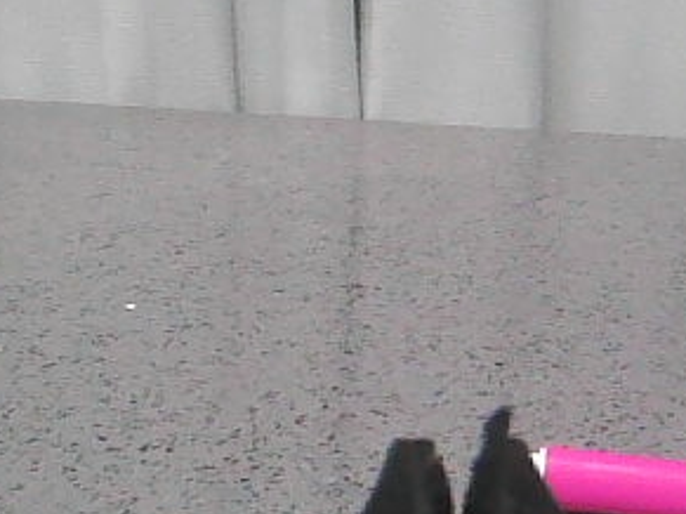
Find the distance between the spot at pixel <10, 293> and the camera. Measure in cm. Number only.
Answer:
44
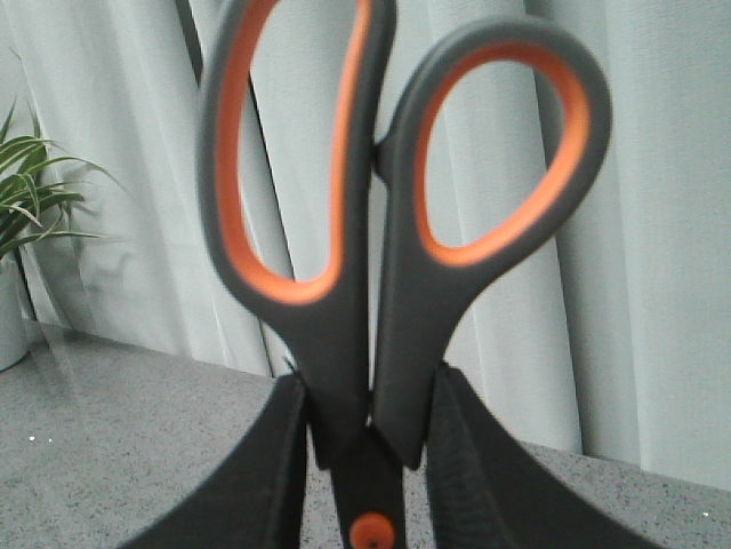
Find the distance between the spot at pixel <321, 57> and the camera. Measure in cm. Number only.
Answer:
48
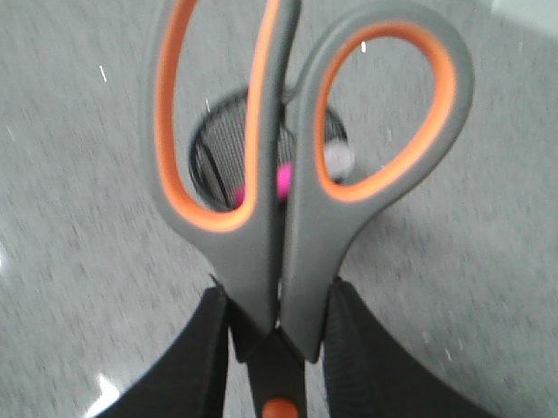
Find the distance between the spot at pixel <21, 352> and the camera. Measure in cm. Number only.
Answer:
30
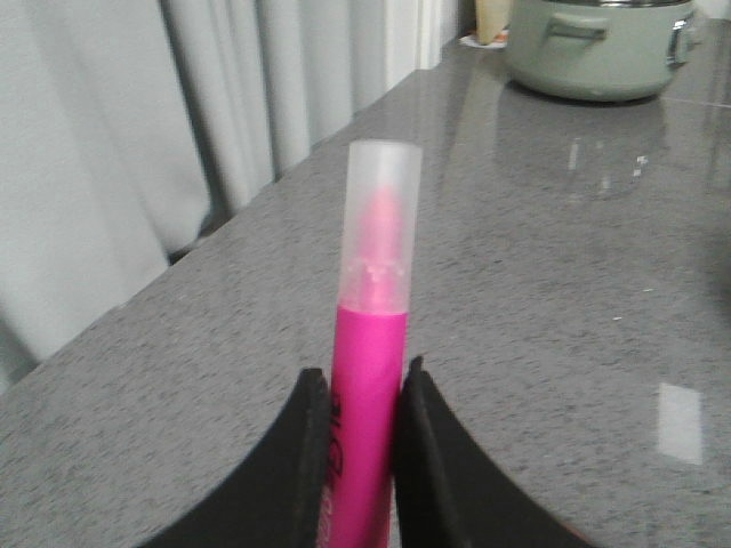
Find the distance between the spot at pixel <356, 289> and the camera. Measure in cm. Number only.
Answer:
10
